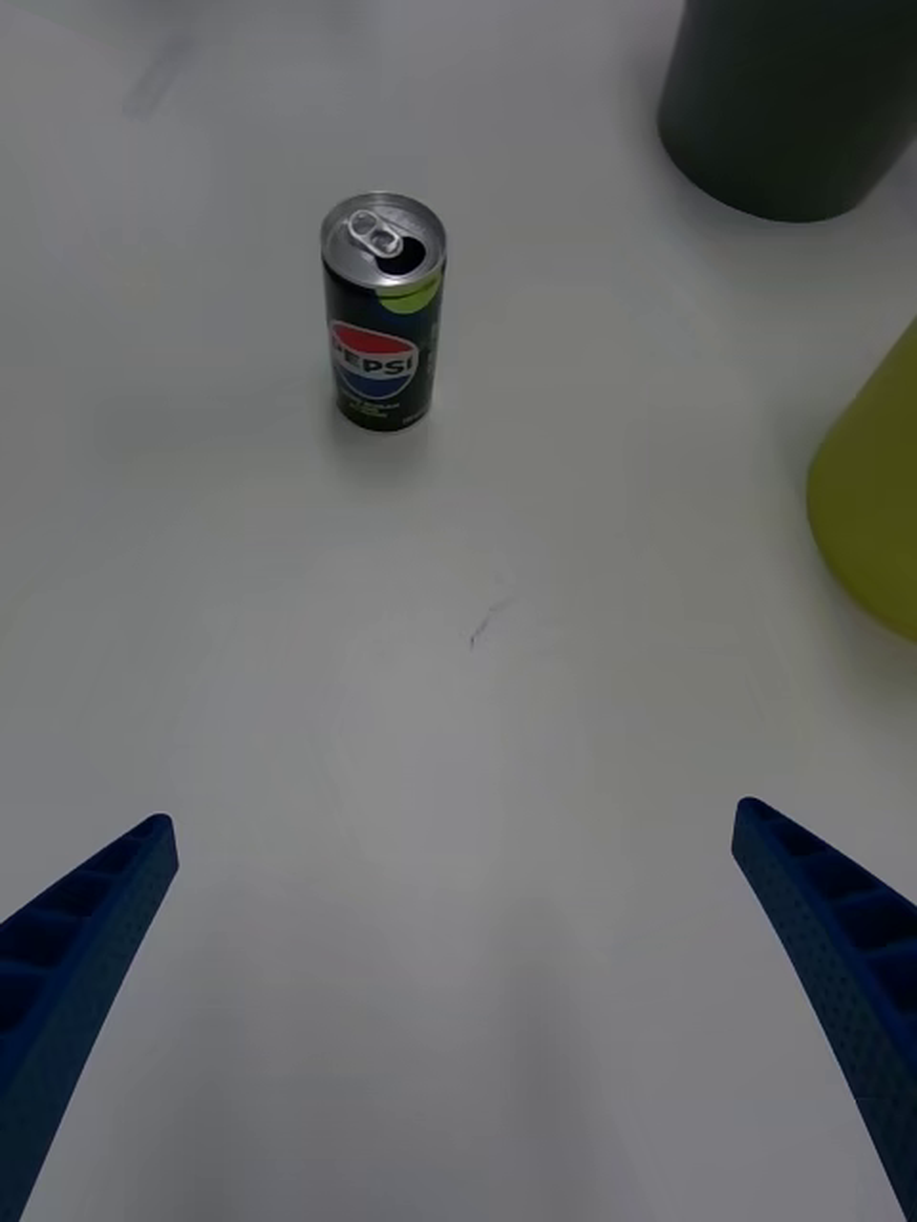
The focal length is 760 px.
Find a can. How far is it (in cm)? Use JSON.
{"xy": [383, 270], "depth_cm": 29.8}
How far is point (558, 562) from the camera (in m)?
0.369
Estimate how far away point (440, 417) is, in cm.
39.1
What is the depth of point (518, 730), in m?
0.336
